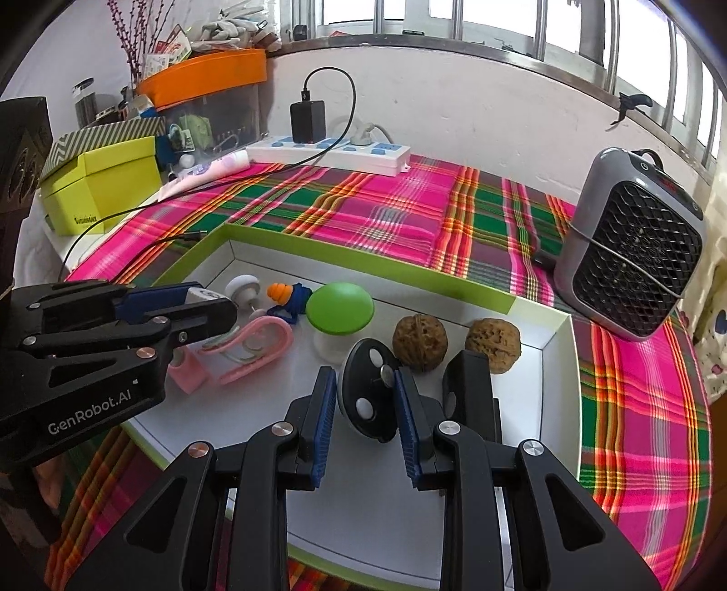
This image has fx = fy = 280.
Check whether the distance from the camera to point column 365, row 202 is below 50 cm. True or false?
Answer:
True
If I'm looking through this camera, how far away is point column 330, row 311 (centimeters)?
Answer:
Approx. 13.4 cm
Which one is farther, camera-wise: point column 280, row 461 or point column 208, row 220?
Answer:
Point column 208, row 220
Guess how far point column 513, row 100 is from the lens. Measure in centimeters.
Answer:
Approx. 31.1 cm
Which one is closer to the lens, point column 238, row 262 or point column 279, row 84, in this image?
Answer:
Point column 238, row 262
How much is the distance from point column 513, row 100 to point column 365, row 202 (centimeters)?
Answer:
Approx. 33.3 cm
What is the Euclidean distance between point column 208, row 220 and point column 330, row 311 (centimeters)?
Answer:
Approx. 21.5 cm
